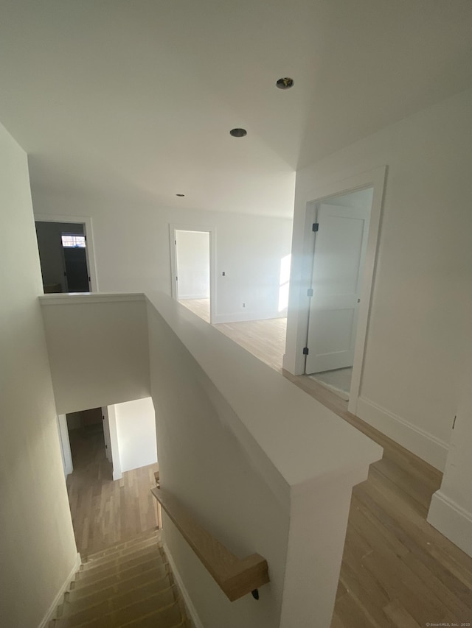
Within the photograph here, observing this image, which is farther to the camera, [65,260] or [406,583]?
[65,260]

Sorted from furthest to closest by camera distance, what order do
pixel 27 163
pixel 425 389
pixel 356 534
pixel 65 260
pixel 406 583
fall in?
pixel 65 260 → pixel 27 163 → pixel 425 389 → pixel 356 534 → pixel 406 583

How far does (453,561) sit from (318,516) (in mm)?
1370

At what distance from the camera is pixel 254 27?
1094mm

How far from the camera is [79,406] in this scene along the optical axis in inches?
110

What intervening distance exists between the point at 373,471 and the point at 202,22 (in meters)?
2.67

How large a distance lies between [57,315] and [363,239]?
3520 millimetres

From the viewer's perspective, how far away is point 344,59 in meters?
1.25

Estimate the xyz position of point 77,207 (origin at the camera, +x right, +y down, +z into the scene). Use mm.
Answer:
(-2598, -1756, 4109)

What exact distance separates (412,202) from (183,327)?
183 cm

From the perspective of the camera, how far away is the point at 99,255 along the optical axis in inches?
171

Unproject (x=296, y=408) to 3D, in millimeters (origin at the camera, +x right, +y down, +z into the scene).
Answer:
(157, 248, 653)

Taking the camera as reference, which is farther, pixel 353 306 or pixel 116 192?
pixel 116 192

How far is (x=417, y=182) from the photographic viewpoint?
5.74ft

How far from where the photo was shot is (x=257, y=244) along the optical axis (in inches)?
220

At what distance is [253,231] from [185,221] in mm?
1508

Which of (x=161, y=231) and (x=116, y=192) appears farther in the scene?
(x=161, y=231)

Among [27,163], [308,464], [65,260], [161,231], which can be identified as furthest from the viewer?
[65,260]

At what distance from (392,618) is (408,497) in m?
0.67

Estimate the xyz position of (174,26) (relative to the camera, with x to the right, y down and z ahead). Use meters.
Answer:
(-0.27, -1.27, 1.10)

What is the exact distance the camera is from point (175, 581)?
1804 mm

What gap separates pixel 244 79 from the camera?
1.40 m

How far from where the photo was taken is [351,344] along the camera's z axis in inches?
131
